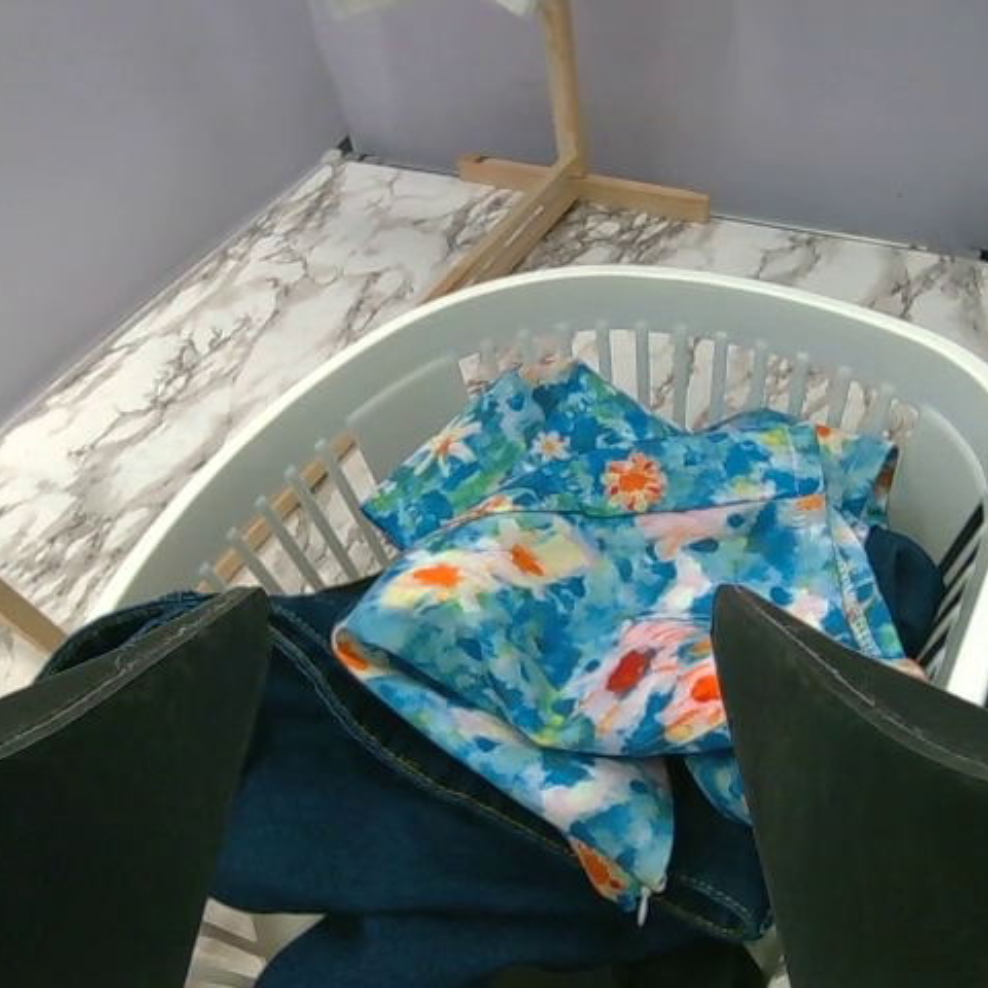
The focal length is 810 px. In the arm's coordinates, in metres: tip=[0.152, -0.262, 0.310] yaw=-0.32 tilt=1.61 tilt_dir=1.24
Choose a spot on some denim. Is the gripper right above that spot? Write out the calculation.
Denim: at (445, 886)
Spot straight below the gripper: (583, 911)
Error right in the picture ≈ -0.049 m
Error up in the picture ≈ 0.006 m
Picture right, in the arm's axes = (cos(yaw), sin(yaw)) = (cos(-0.32), sin(-0.32)) = (0.949, -0.315)
Picture up, in the arm's axes = (-sin(yaw), cos(yaw)) = (0.315, 0.949)
Move = error right × picture right + error up × picture up = -0.049 × (0.949, -0.315) + 0.006 × (0.315, 0.949) = (-0.045, 0.021) m
New position = tip + move = (0.152, -0.262) + (-0.045, 0.021) = (0.107, -0.241) m
Length of the move = √((-0.045)² + 0.021²) = 0.050 m
Lined up (within 0.02 m)? 0.050 ≥ 0.02, so no
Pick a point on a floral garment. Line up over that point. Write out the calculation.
Floral garment: at (575, 530)
Spot straight below the gripper: (583, 911)
Error right in the picture ≈ 0.009 m
Error up in the picture ≈ 0.131 m
Picture right, in the arm's axes = (cos(yaw), sin(yaw)) = (cos(-0.32), sin(-0.32)) = (0.949, -0.315)
Picture up, in the arm's axes = (-sin(yaw), cos(yaw)) = (0.315, 0.949)
Move = error right × picture right + error up × picture up = 0.009 × (0.949, -0.315) + 0.131 × (0.315, 0.949) = (0.050, 0.121) m
New position = tip + move = (0.152, -0.262) + (0.050, 0.121) = (0.202, -0.141) m
Length of the move = √(0.050² + 0.121²) = 0.131 m
Lined up before the move (within 0.02 m)? 0.131 ≥ 0.02, so no
